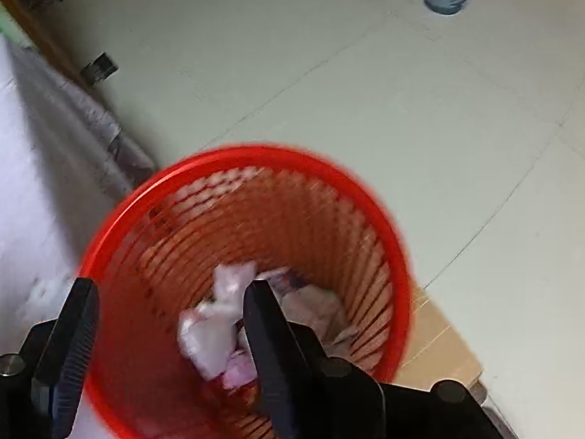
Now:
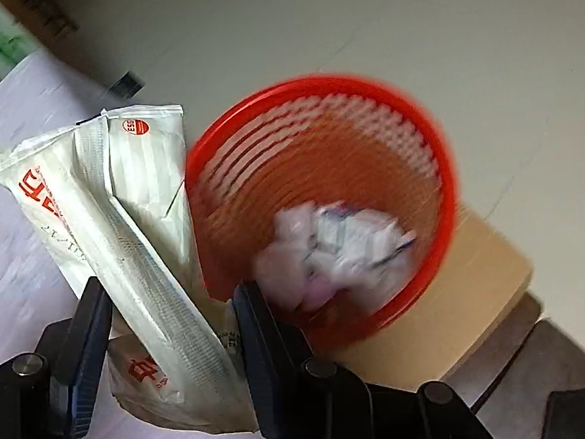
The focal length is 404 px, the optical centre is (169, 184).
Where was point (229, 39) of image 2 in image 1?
[213, 33]
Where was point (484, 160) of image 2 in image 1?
[455, 203]
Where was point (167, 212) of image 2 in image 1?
moved
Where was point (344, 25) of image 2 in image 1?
[333, 38]
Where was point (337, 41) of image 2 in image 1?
[323, 54]
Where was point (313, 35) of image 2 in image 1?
[299, 43]
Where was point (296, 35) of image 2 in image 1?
[282, 41]
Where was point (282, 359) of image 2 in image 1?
on the gripper
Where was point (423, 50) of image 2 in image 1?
[411, 77]
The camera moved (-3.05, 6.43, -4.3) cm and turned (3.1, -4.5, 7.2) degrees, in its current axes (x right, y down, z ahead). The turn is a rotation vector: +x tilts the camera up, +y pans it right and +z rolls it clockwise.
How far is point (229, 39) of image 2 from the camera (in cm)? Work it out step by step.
Same point in image 1: (213, 33)
Lens distortion: too large to triangulate
Depth by eye ≈ 174.2 cm
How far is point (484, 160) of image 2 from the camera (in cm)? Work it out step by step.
Same point in image 1: (455, 203)
Lens distortion: too large to triangulate
Depth by eye ≈ 87.1 cm
